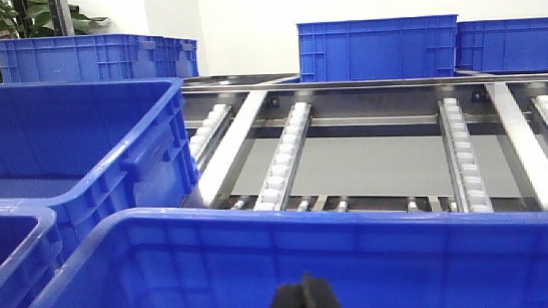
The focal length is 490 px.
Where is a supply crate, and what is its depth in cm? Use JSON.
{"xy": [90, 150], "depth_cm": 79.5}
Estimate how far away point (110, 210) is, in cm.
52.4
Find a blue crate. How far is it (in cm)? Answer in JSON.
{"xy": [413, 47], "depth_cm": 137.9}
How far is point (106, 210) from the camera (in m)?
0.515
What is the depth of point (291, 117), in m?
1.011
